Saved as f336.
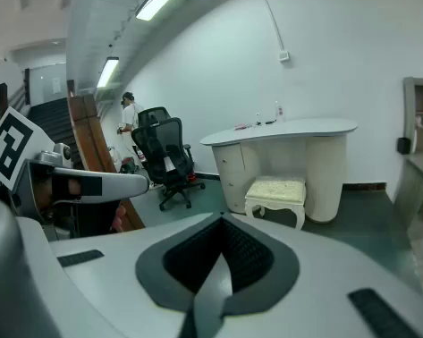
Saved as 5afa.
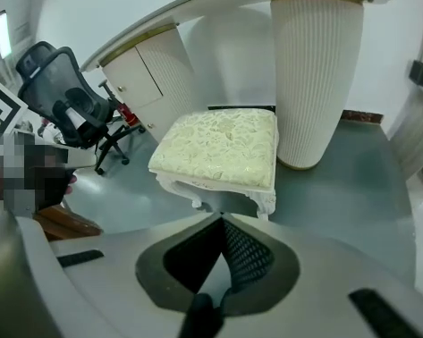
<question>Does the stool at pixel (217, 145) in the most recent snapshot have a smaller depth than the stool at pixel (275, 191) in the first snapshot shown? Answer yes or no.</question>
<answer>Yes</answer>
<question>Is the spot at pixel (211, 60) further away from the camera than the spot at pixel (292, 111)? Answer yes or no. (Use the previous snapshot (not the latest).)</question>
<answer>Yes</answer>
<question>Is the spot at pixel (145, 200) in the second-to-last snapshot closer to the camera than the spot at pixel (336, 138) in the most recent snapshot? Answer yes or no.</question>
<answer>No</answer>
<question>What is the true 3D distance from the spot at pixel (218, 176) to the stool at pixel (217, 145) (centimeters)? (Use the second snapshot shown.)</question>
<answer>9 centimetres</answer>
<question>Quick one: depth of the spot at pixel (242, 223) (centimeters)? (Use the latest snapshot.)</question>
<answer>9 centimetres</answer>
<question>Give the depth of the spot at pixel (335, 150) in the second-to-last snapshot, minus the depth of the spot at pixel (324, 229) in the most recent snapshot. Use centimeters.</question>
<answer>12 centimetres</answer>
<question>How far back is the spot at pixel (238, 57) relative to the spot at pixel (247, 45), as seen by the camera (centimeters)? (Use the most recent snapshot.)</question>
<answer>8 centimetres</answer>
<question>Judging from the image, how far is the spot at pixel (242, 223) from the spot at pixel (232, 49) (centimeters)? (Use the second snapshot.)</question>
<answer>84 centimetres</answer>
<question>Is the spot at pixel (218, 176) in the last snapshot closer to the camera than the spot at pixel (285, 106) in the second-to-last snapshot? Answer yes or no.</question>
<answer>Yes</answer>
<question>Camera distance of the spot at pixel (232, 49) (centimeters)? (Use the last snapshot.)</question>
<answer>56 centimetres</answer>
